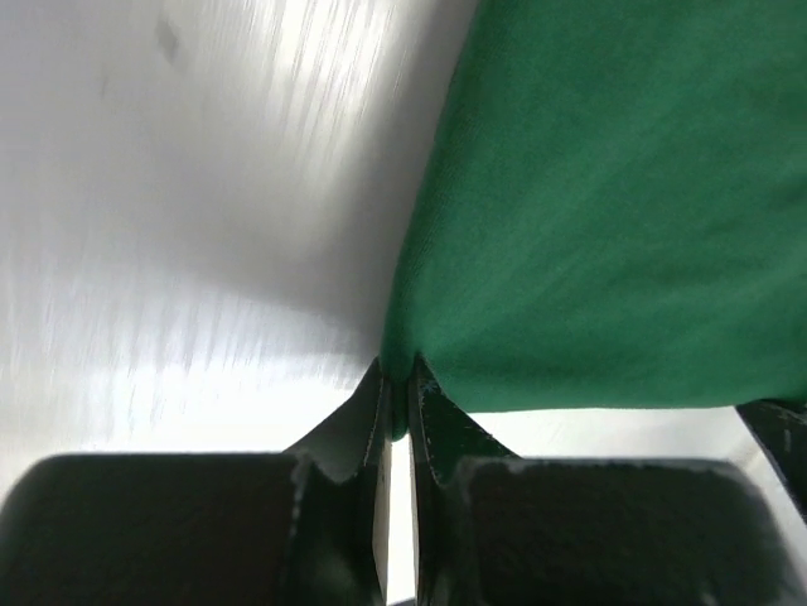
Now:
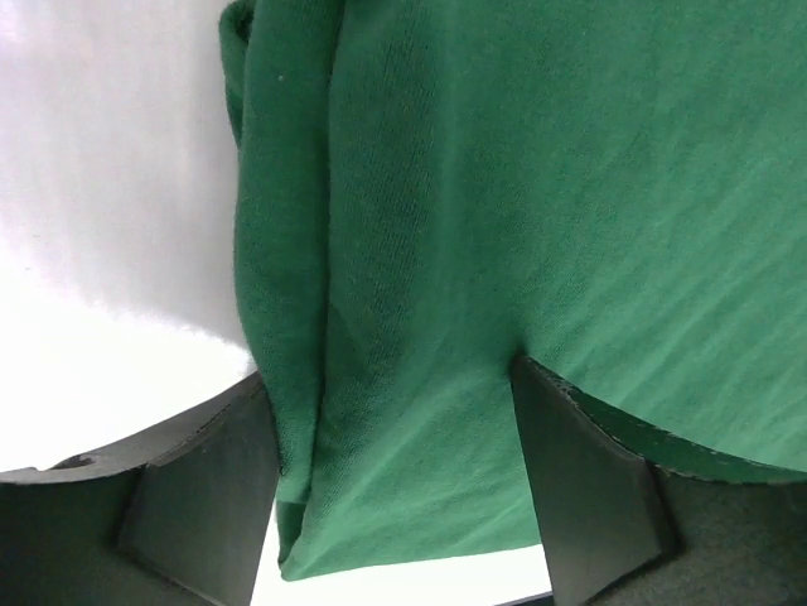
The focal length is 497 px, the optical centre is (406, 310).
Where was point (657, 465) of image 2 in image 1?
on the gripper
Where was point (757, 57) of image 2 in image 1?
out of view
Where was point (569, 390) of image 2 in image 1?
on the gripper
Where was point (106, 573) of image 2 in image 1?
on the gripper
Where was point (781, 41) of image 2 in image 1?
out of view
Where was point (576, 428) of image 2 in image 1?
on the gripper
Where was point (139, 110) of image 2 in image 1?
out of view
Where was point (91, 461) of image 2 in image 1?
on the gripper
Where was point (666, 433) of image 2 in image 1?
on the gripper
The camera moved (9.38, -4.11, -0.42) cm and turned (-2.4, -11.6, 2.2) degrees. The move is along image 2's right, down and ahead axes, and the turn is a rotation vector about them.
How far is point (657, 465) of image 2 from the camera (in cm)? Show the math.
Match in image 1: it moves with the camera, so can't triangulate
Estimated depth ≈ 6.7 cm
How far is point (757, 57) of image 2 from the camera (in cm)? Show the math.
Match in image 1: out of view, so can't triangulate
Estimated depth ≈ 11.7 cm
